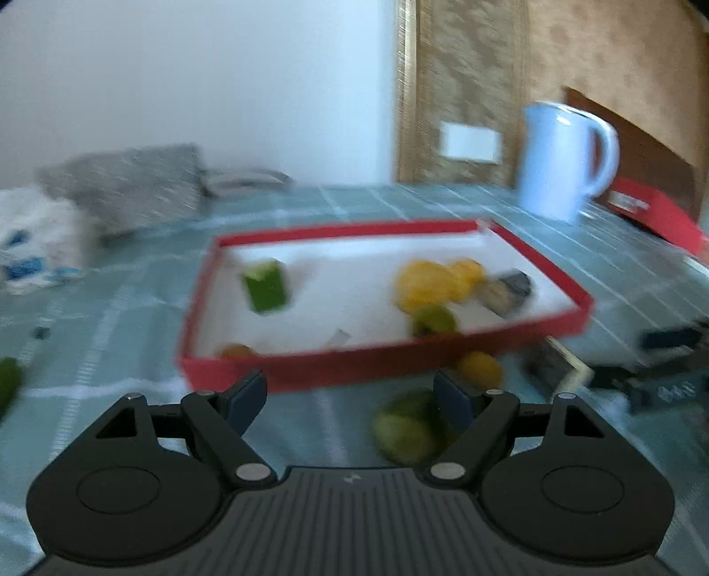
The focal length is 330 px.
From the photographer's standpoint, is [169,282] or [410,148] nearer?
[169,282]

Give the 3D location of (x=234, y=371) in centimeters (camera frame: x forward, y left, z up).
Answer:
(17.3, 6.5, -4.2)

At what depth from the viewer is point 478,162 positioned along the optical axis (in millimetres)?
777

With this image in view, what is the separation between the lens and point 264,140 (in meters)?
0.691

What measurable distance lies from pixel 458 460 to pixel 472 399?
0.038 meters

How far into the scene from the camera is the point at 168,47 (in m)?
0.502

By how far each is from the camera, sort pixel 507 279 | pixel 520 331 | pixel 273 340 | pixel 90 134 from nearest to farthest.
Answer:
pixel 520 331 < pixel 273 340 < pixel 507 279 < pixel 90 134

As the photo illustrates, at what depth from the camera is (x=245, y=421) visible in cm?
10.7

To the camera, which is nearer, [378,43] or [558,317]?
[558,317]

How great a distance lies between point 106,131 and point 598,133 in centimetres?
107.2

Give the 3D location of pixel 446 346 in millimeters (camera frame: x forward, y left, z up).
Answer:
(193, -56, -31)

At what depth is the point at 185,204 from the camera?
43.2cm

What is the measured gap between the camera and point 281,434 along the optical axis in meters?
0.164

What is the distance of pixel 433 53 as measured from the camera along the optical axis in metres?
0.603

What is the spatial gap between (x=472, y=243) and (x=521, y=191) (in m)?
0.321

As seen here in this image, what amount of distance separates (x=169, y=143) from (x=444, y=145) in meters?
0.653

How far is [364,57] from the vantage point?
0.650m

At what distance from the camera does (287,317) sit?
253mm

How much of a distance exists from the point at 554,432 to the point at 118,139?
0.873 metres

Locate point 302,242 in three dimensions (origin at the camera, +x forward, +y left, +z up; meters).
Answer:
(0.337, 0.051, 0.055)

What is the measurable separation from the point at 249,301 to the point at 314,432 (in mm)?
126

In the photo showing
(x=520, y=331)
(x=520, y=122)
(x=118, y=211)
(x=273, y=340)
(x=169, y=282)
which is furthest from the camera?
(x=520, y=122)

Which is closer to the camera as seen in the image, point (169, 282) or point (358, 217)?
point (169, 282)
